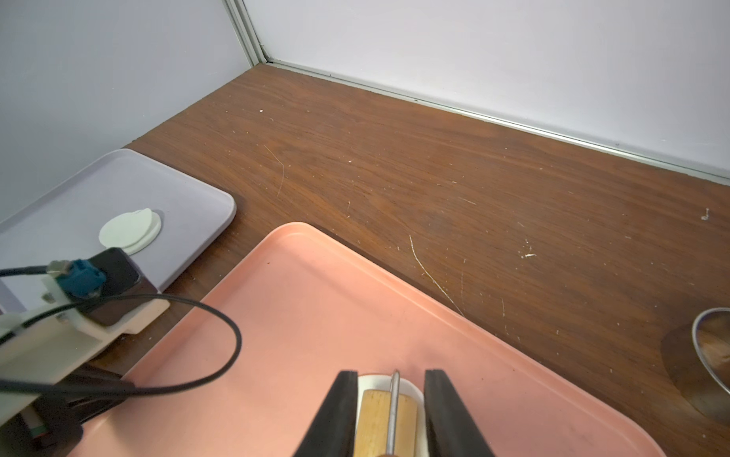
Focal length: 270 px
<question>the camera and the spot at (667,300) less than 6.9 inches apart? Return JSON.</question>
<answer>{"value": false}</answer>
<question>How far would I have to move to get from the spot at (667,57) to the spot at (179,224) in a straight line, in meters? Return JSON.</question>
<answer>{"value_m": 0.609}</answer>
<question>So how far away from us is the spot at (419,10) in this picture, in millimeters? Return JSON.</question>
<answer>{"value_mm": 409}</answer>
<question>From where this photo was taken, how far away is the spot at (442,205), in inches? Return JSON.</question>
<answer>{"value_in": 12.6}</answer>
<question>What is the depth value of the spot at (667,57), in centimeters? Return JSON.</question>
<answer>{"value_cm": 28.2}</answer>
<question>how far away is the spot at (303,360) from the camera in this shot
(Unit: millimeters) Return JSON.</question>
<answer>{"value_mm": 238}</answer>
